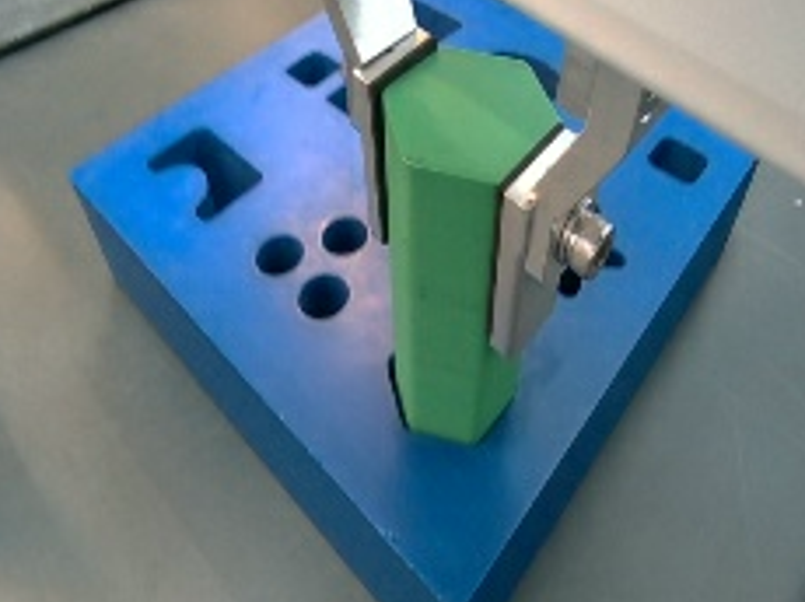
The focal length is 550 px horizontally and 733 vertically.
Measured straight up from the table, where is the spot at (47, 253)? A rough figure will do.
0 centimeters
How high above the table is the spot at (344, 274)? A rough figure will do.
5 centimeters
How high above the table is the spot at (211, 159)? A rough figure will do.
4 centimeters
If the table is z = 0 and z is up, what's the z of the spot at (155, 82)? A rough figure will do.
0 centimeters
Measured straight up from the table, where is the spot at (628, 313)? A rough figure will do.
5 centimeters
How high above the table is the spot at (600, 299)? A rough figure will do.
5 centimeters
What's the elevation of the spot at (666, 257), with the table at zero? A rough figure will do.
5 centimeters
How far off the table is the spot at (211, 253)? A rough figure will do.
5 centimeters
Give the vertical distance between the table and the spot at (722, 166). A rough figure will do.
5 centimeters
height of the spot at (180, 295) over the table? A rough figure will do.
5 centimeters
